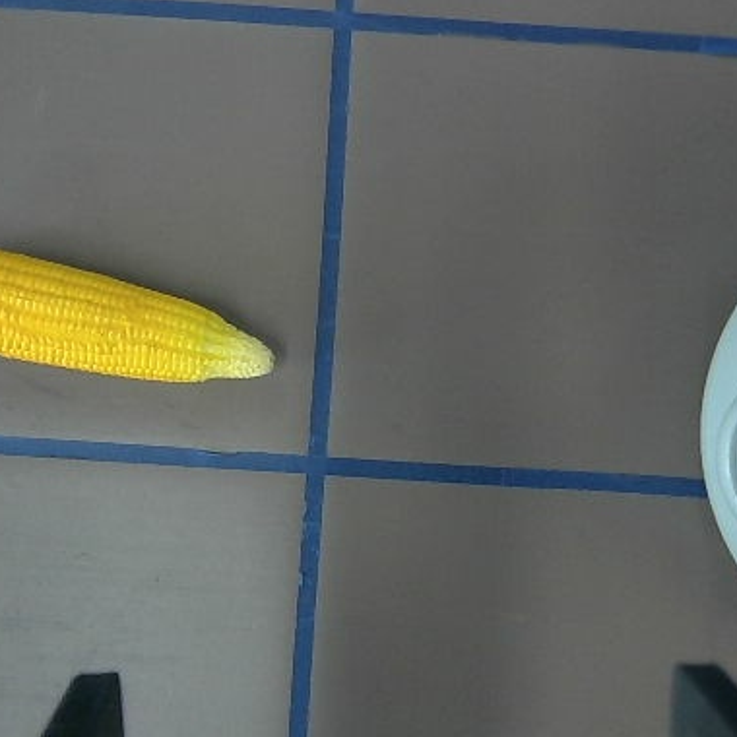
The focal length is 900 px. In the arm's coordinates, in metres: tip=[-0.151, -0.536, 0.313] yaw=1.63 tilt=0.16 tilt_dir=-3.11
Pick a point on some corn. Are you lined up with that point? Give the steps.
Corn: at (72, 311)
Going straight down, the gripper lands at: (341, 507)
Offset right in the picture ≈ -0.130 m
Offset up in the picture ≈ 0.101 m
Picture right, in the arm's axes = (cos(yaw), sin(yaw)) = (cos(1.63), sin(1.63)) = (-0.059, 0.998)
Picture up, in the arm's axes = (-sin(yaw), cos(yaw)) = (-0.998, -0.059)
Move = offset right × picture right + offset up × picture up = -0.130 × (-0.059, 0.998) + 0.101 × (-0.998, -0.059) = (-0.093, -0.136) m
Target = tip + move = (-0.151, -0.536) + (-0.093, -0.136) = (-0.244, -0.672) m
Length of the move = √((-0.093)² + (-0.136)²) = 0.165 m
Lined up (within 0.02 m)? 0.165 ≥ 0.02, so no
